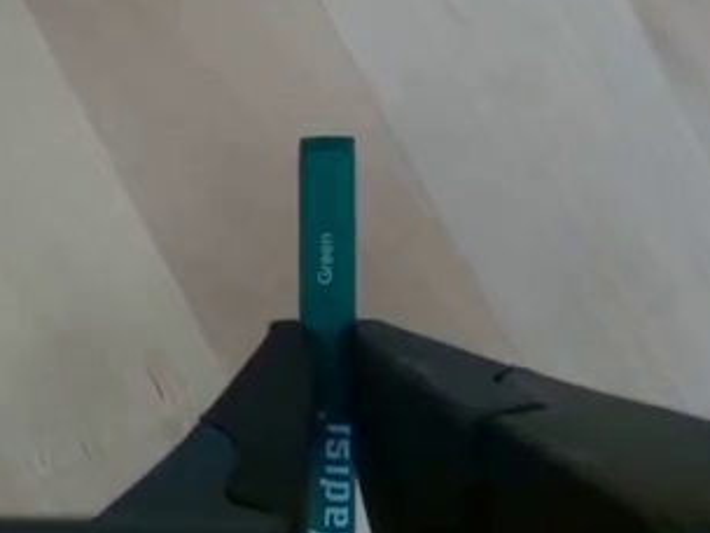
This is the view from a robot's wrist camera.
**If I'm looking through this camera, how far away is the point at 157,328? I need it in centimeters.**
13.8 centimeters

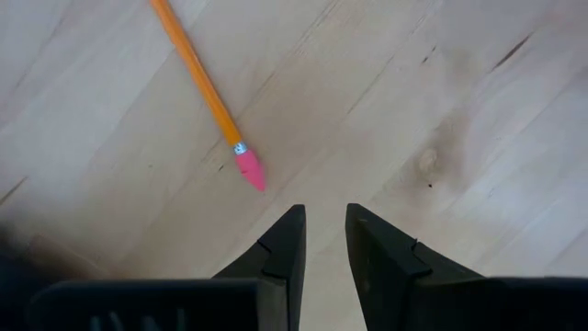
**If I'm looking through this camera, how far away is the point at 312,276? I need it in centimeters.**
19.5 centimeters

